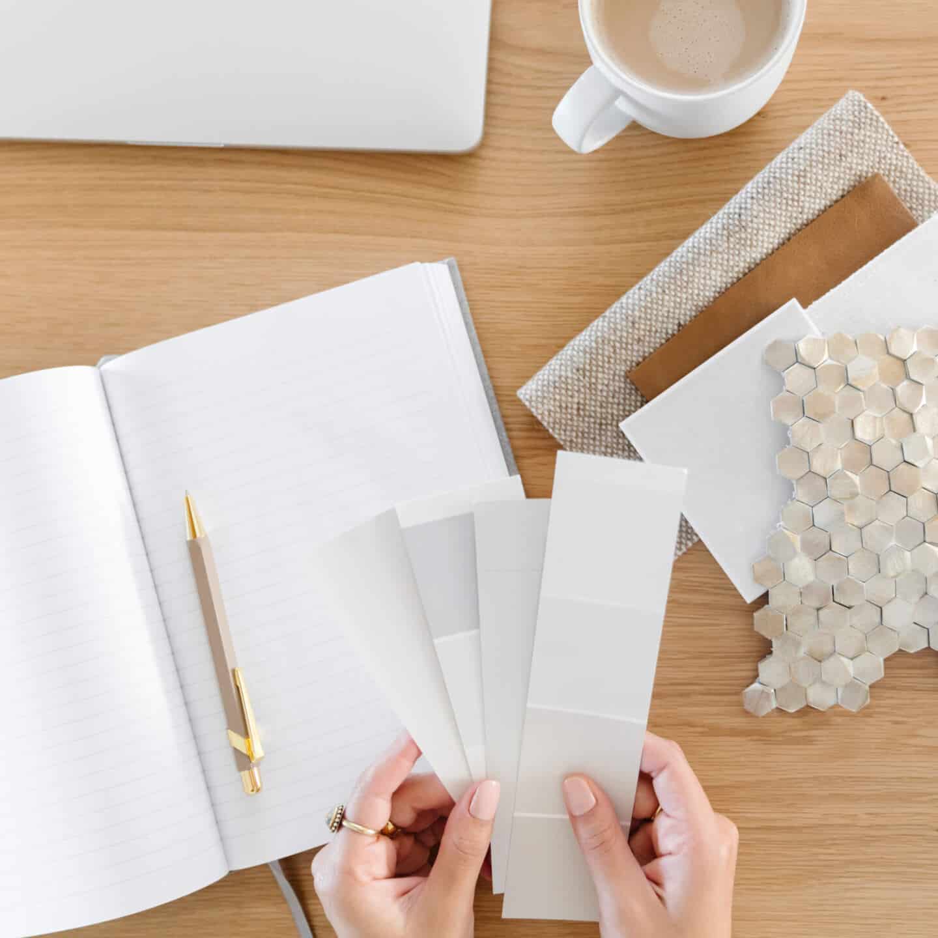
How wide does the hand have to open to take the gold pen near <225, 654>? Measured across, the gold pen near <225, 654> comes to 0.8 centimeters.
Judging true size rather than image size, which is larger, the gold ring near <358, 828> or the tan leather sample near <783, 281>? Between the gold ring near <358, 828> and the tan leather sample near <783, 281>, the physically larger object is the tan leather sample.
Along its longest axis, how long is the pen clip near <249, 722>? End to end, the pen clip near <249, 722> spans about 3.9 centimeters.
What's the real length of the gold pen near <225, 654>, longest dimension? From one end to the other, the gold pen near <225, 654> is roughly 12.7 centimeters.
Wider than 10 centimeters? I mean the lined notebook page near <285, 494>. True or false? True
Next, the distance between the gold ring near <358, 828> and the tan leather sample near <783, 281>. In the real scene, the gold ring near <358, 828> and the tan leather sample near <783, 281> are separated by 27.8 centimeters, point to point.
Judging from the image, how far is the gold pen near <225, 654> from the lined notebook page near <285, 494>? In the real scene, the gold pen near <225, 654> and the lined notebook page near <285, 494> are separated by 7.1 centimeters, point to point.
